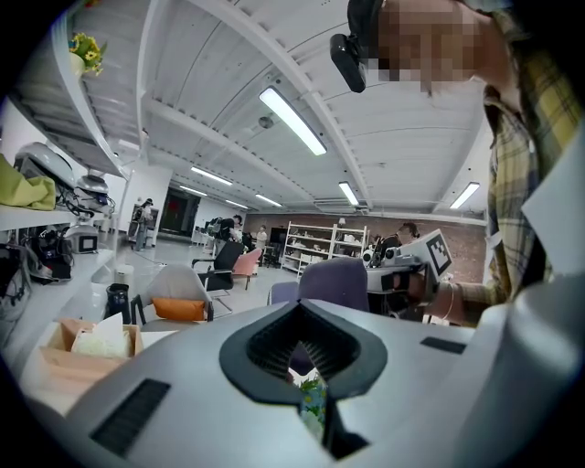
I need the depth offset of the spot at pixel column 230, row 136 relative to the spot at pixel column 367, row 118, please. -> 87 centimeters.
depth from camera for the spot at pixel column 195, row 144 -> 255 centimeters.
Give me the range from the camera to the spot at pixel column 204, row 319. -> 77 centimeters.
Work out how far the spot at pixel column 254, row 136 is from the camera's viewpoint. -> 228 centimeters.
Is it the spot at pixel column 292, row 171 or the spot at pixel column 335, row 125 that's farther from the camera? -> The spot at pixel column 292, row 171.
